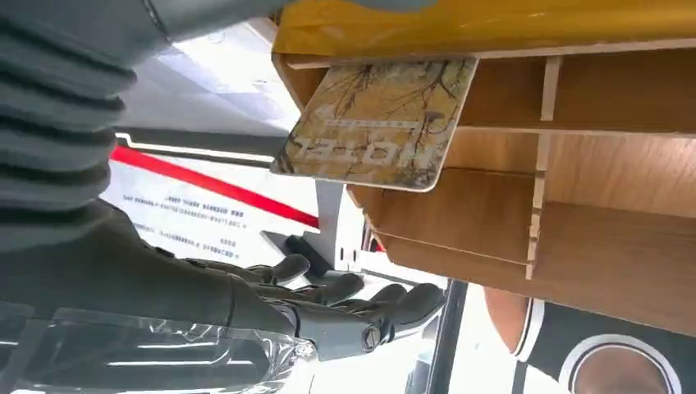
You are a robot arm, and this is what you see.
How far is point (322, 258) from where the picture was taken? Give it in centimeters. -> 126.8
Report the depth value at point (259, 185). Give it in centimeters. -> 335.2
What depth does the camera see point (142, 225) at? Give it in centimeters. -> 380.2
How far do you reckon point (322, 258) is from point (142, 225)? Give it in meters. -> 3.311
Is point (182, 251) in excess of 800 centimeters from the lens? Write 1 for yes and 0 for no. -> 0
